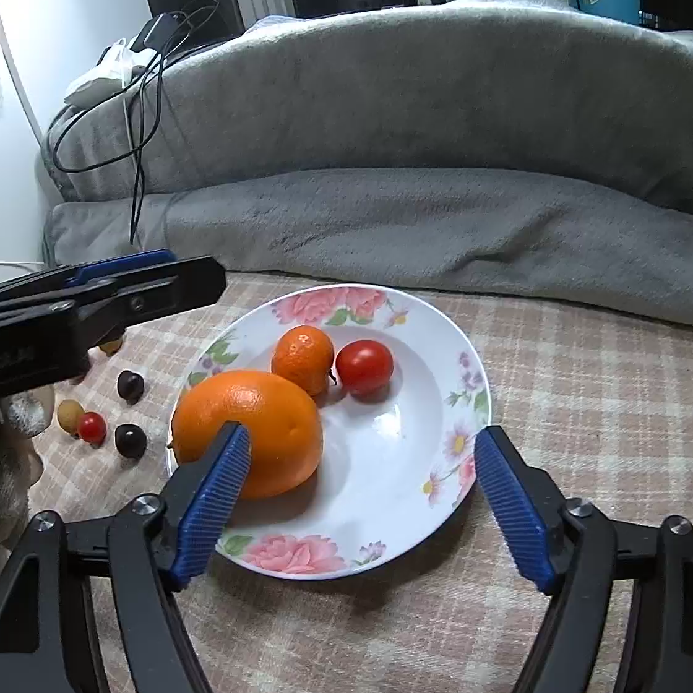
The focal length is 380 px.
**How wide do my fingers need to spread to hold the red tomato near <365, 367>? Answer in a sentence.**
To grasp the red tomato near <365, 367>, the gripper must open about 3.3 centimeters.

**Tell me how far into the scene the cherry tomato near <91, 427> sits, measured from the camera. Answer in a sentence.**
The z-distance from the camera to the cherry tomato near <91, 427> is 22.8 centimeters.

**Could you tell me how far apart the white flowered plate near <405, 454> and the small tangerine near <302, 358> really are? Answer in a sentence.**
The 3D distance between the white flowered plate and the small tangerine comes to 7.6 centimeters.

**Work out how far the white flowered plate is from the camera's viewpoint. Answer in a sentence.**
The white flowered plate appears at a camera distance of 19.2 centimeters.

